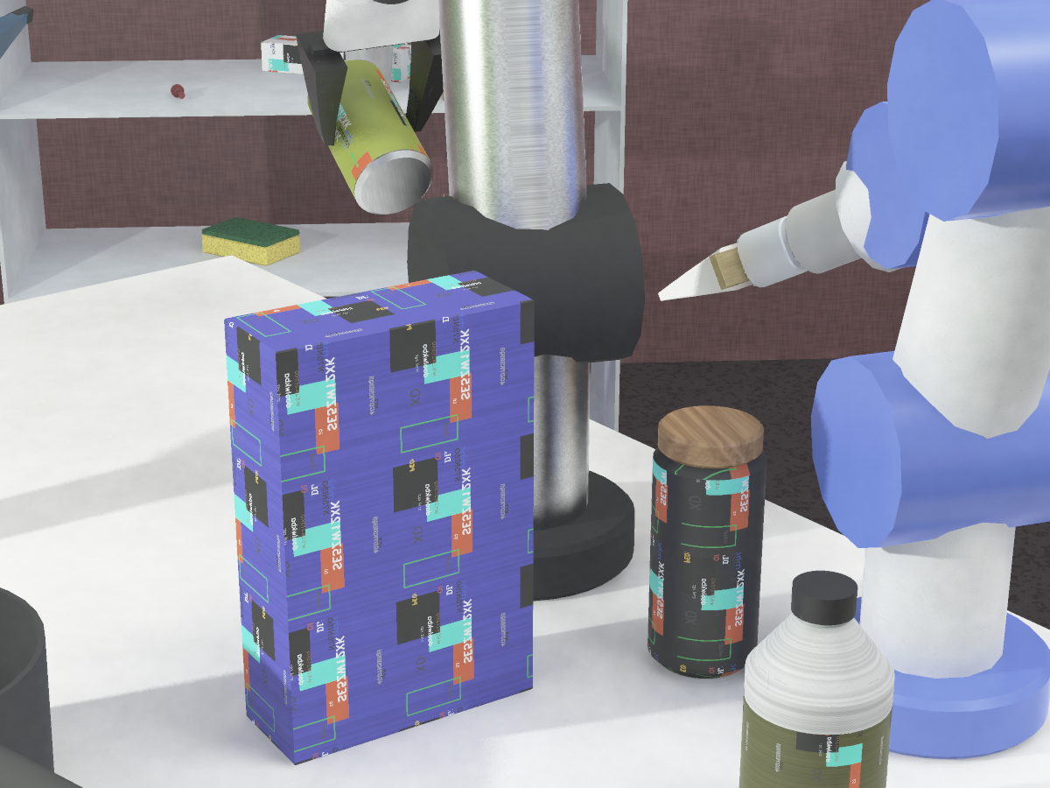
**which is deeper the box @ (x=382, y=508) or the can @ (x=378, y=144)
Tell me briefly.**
That's the can.

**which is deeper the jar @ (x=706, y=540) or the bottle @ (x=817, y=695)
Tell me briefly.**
That's the jar.

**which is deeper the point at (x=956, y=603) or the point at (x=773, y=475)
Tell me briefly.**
That's the point at (x=773, y=475).

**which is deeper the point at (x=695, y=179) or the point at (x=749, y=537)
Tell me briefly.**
That's the point at (x=695, y=179).

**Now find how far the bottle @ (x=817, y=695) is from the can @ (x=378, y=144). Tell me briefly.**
Around 29.7 inches.

